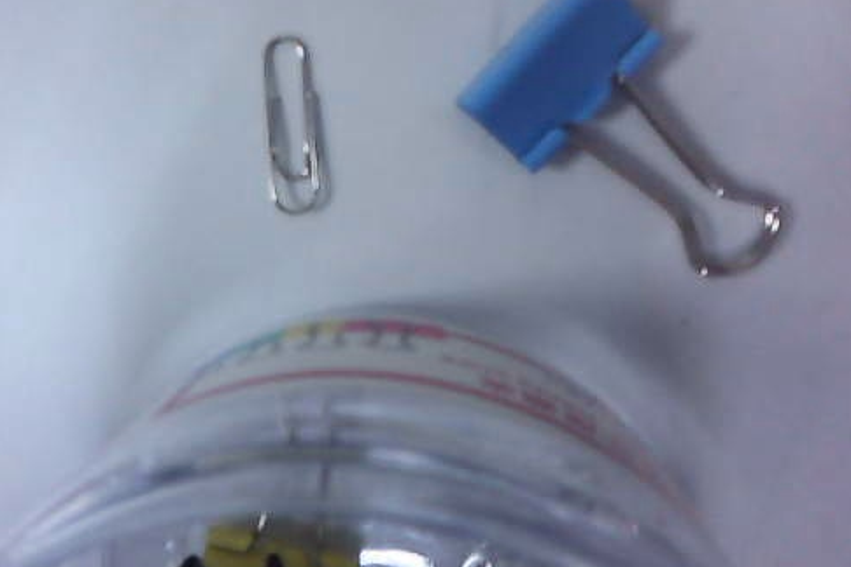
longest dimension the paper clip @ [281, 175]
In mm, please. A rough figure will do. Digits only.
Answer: 28
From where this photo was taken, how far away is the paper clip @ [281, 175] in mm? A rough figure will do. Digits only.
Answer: 128
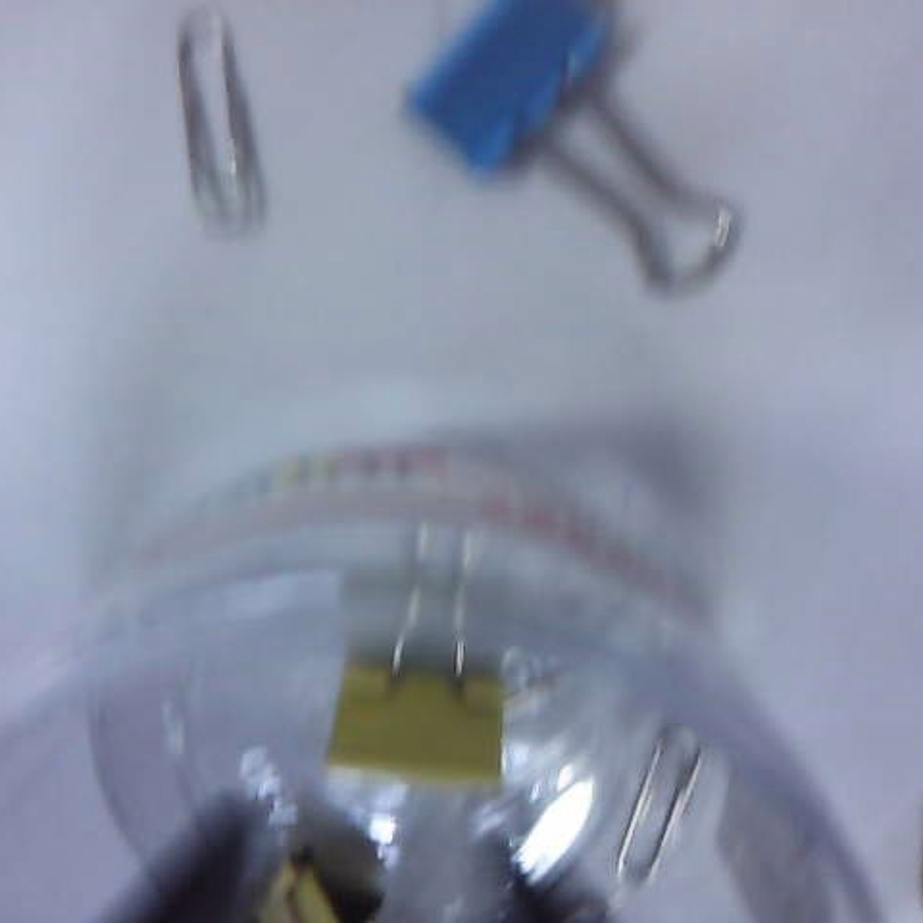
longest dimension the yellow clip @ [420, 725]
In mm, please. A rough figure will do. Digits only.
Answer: 25
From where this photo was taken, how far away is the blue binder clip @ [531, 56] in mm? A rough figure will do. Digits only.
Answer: 115
